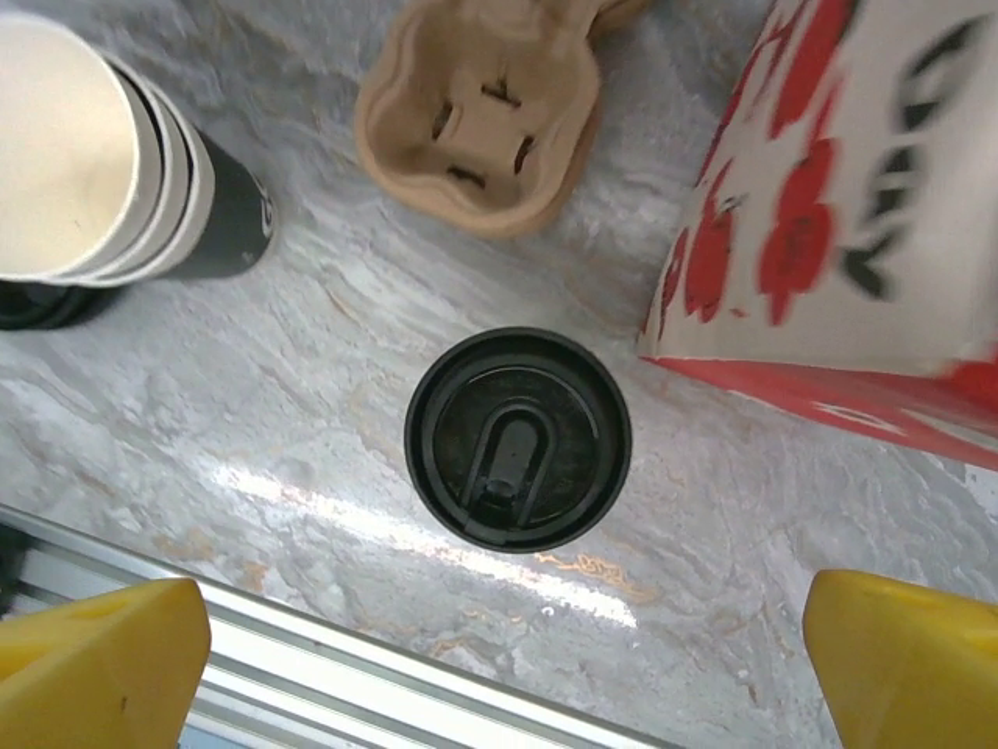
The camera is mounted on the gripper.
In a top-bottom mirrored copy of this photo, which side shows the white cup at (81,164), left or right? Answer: left
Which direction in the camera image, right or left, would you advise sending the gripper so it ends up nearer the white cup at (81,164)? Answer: left
